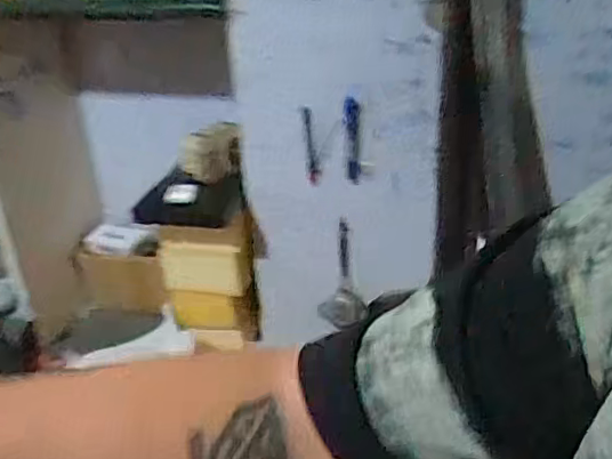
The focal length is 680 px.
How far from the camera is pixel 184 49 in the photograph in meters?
1.25

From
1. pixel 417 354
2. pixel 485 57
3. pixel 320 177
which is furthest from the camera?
pixel 485 57

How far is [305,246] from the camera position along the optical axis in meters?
1.22

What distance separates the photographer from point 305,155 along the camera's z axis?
3.835 feet

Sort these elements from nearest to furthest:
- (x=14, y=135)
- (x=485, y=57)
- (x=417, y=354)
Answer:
(x=417, y=354) → (x=485, y=57) → (x=14, y=135)

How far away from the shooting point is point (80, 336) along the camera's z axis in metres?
1.37

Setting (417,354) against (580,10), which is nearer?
(417,354)

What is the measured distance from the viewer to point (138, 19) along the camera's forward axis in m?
1.14

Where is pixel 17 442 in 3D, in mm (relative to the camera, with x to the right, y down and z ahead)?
(-134, 99, 317)

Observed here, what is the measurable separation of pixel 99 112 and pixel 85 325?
0.45m

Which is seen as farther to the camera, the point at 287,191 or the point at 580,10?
the point at 580,10

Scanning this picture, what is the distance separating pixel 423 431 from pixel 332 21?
1.00 meters

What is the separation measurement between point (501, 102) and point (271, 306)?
0.60 m

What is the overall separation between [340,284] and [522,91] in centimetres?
52.1

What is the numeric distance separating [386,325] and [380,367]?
0.03 m

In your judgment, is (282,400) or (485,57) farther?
(485,57)

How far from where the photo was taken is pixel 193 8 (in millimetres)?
1118

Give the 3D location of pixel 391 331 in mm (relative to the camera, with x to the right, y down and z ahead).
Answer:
(43, 52, 344)

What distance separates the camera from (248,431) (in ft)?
1.12

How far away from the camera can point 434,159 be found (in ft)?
3.85

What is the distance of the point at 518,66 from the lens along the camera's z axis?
4.332ft

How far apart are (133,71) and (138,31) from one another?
0.15 meters

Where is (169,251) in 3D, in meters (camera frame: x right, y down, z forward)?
(-0.252, 0.041, 1.259)
